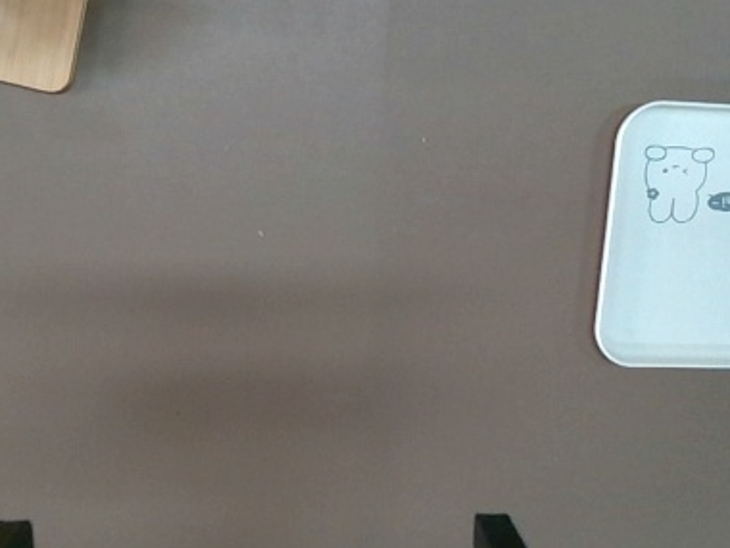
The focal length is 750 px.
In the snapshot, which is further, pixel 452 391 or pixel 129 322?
pixel 452 391

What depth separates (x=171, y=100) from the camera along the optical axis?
550 millimetres

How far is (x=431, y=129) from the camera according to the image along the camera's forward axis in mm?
586

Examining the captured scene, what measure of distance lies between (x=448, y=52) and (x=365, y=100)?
0.241 feet

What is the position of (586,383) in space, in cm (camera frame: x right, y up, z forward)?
(18.7, -9.3, 65.0)

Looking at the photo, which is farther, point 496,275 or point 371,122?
point 496,275

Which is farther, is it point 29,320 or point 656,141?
point 656,141

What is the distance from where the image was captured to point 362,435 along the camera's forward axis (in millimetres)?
630

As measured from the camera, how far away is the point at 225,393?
60.4 cm

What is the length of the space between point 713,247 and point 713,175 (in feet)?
0.20

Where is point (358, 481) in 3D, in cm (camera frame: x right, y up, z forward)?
(-0.7, -17.6, 63.8)

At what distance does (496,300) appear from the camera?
2.044 ft

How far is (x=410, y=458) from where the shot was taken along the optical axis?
0.64 meters

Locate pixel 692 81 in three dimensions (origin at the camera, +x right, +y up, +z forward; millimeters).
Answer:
(260, 154, 610)

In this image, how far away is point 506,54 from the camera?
58.3cm

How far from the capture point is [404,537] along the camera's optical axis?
2.150ft

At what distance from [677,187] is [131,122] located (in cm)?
43.9

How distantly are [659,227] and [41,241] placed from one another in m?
0.50

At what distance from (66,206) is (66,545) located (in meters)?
0.29

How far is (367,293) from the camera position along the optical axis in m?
0.60

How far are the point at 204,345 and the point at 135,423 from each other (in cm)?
8.8
